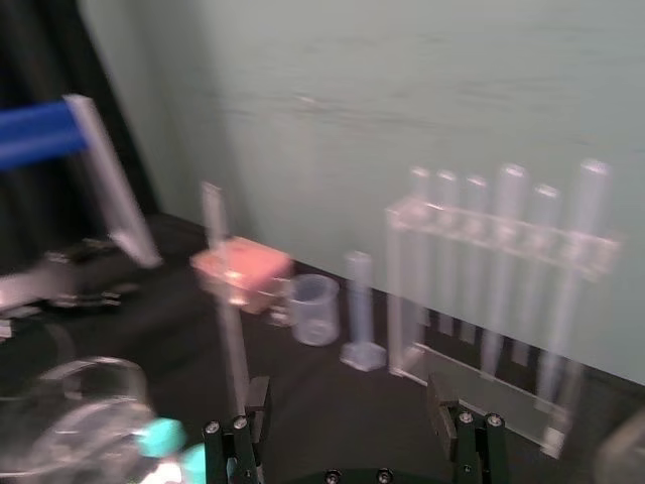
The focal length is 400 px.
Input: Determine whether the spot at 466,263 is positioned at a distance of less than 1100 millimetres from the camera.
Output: Yes
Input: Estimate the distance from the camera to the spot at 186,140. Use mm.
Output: Depth: 1216 millimetres.
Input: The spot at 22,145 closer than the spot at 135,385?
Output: No
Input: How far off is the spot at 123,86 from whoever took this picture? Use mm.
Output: The camera is 1318 millimetres from the spot at 123,86.
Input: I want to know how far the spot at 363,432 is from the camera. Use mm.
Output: I'd say 366 millimetres.
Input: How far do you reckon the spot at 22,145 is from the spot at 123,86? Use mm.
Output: Roughly 904 millimetres in a straight line.
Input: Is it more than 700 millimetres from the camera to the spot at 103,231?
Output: Yes
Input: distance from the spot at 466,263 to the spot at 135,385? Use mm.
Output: approx 545 millimetres
